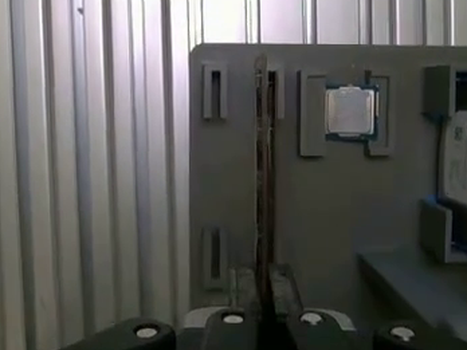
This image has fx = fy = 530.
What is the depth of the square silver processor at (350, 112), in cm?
34.7
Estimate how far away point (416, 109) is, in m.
0.36
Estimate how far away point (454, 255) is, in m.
0.33
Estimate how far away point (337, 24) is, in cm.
36.0
